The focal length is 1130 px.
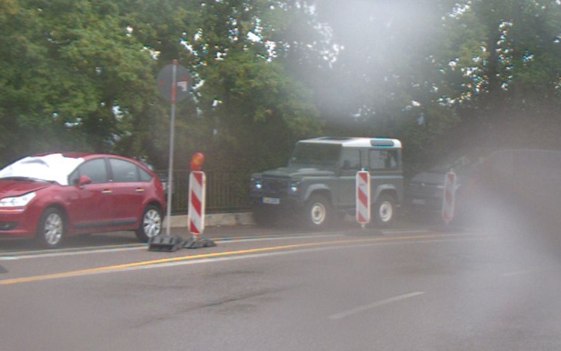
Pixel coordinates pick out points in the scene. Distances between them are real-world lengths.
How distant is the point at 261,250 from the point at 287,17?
9976mm

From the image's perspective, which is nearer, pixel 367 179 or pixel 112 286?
pixel 112 286

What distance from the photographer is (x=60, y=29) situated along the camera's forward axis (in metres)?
23.3

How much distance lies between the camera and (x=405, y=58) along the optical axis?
29645 millimetres

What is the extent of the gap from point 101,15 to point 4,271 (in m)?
17.0

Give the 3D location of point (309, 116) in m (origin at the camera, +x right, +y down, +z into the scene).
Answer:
(0.71, -1.38, 27.59)

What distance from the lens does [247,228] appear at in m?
25.2

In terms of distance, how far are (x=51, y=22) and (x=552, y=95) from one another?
20874 mm

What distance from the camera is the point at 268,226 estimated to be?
84.2ft

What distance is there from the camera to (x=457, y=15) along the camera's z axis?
34.9 metres

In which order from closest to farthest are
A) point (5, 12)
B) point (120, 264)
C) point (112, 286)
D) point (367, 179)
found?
point (112, 286)
point (120, 264)
point (5, 12)
point (367, 179)

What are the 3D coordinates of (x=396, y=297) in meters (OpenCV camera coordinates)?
(1.40, 1.40, 13.65)

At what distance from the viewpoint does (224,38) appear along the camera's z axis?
3532 centimetres

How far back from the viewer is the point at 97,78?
25.0 metres

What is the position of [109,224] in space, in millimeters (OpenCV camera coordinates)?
(-2882, 793, 19106)

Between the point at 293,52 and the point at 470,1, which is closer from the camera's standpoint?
the point at 293,52

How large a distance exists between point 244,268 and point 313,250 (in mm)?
3331

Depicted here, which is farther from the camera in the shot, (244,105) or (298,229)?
(244,105)

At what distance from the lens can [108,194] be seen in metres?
19.1

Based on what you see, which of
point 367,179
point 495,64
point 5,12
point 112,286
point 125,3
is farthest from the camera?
point 495,64

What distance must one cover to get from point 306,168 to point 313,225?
174 cm

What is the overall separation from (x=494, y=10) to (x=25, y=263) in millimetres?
21586

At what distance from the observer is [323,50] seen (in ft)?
94.9
